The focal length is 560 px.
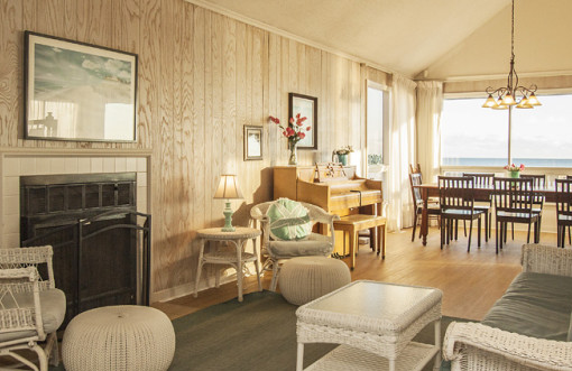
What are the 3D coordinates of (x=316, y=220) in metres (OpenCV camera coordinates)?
(0.28, 0.32, 5.15)

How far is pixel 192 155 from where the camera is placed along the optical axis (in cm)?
456

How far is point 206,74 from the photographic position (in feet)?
15.3

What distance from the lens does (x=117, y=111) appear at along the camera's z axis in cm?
382

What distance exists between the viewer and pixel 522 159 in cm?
878

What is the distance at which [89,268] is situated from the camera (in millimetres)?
3663

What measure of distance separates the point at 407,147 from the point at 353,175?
7.32ft

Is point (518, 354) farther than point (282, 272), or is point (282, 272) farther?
point (282, 272)

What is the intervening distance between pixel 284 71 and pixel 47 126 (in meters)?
2.87

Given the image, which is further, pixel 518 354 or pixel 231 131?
pixel 231 131

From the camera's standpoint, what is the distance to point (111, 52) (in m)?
3.76

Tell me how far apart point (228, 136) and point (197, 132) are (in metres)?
0.42

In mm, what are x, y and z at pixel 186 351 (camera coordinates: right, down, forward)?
(-571, 950, 3233)

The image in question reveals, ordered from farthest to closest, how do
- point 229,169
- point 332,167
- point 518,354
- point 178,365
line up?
point 332,167 → point 229,169 → point 178,365 → point 518,354

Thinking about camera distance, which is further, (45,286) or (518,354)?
(45,286)

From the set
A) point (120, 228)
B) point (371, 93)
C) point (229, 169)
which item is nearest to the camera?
point (120, 228)

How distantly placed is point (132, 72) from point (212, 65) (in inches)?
37.7

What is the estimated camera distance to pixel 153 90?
4136 mm

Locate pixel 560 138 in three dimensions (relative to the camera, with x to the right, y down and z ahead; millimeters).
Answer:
(4132, -717, 8563)

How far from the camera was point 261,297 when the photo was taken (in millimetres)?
4456

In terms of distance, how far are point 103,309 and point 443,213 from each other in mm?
5036

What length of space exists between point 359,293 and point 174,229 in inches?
74.4

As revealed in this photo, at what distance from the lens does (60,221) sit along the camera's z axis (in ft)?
11.4
